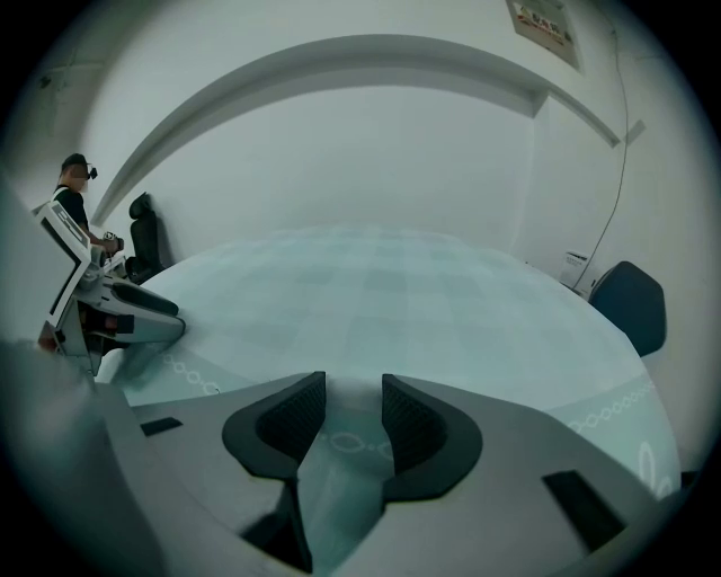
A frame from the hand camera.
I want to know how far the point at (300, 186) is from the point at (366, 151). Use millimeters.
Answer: 334 millimeters
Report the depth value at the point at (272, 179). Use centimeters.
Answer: 68.0 centimeters
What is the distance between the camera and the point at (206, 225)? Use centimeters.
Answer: 82.7 centimeters
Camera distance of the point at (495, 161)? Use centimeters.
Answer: 52.8 centimeters
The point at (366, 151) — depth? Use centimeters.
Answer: 59.5 centimeters
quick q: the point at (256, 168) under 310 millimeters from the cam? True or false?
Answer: False
